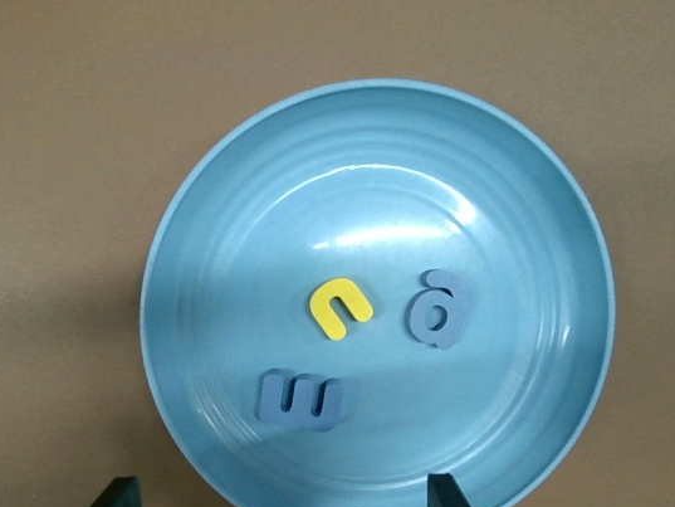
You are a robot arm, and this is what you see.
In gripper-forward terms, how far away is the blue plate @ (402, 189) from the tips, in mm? Approx. 62mm
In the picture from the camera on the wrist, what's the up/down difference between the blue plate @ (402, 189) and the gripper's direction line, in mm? Up 104mm
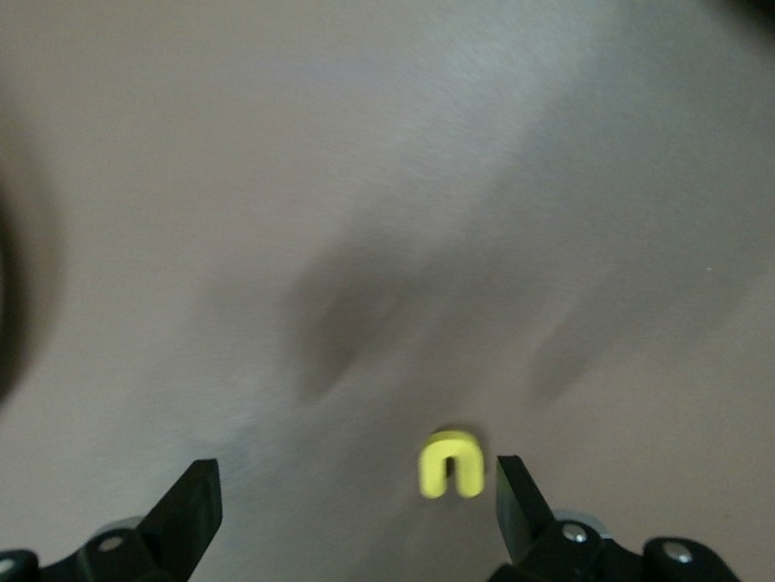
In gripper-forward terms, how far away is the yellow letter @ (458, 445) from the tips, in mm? Approx. 18mm
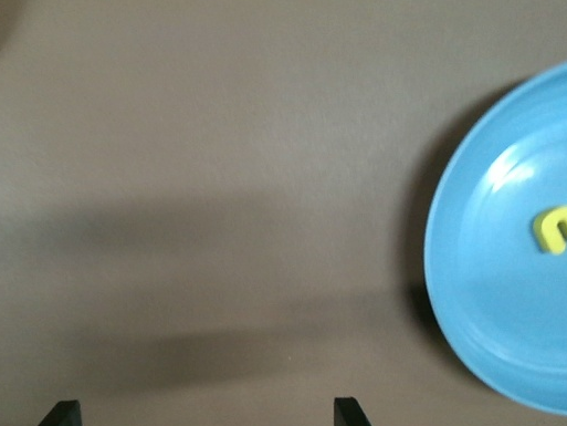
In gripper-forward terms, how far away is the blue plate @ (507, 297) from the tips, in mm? Approx. 90mm
